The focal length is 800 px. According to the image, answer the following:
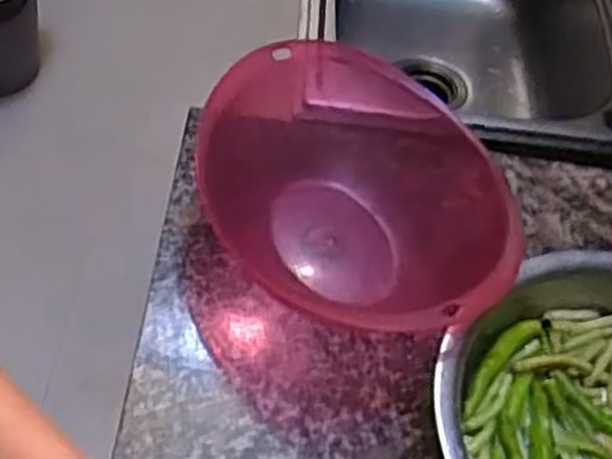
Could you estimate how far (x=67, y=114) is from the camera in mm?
1793

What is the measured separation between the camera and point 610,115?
85.1cm

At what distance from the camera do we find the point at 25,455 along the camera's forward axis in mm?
322

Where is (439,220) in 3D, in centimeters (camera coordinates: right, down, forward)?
(11.5, -0.9, 72.9)

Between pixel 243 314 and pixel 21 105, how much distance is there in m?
1.284

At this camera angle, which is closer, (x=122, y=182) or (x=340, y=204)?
(x=340, y=204)

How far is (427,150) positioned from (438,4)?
1.540 ft

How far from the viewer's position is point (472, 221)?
729mm

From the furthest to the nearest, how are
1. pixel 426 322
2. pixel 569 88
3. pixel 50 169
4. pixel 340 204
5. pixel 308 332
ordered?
pixel 50 169 → pixel 569 88 → pixel 340 204 → pixel 308 332 → pixel 426 322

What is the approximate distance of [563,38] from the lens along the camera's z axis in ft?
3.683

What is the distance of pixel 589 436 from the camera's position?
581 mm

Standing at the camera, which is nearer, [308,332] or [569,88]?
[308,332]

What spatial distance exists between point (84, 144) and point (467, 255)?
1.313 meters

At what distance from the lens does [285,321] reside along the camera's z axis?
64.6 cm

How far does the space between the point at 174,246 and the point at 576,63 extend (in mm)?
679

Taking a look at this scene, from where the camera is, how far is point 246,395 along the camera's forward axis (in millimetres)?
606

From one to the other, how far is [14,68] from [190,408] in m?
1.180

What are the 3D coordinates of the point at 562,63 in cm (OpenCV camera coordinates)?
(33.7, -22.3, 111.8)

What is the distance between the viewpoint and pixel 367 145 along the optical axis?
30.29 inches

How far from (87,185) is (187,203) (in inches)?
47.31

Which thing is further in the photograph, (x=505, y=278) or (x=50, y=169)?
(x=50, y=169)

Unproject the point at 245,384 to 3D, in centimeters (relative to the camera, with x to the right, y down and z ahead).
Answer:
(-4.7, 11.8, 61.1)

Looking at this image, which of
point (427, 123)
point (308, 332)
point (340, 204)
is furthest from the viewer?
point (427, 123)
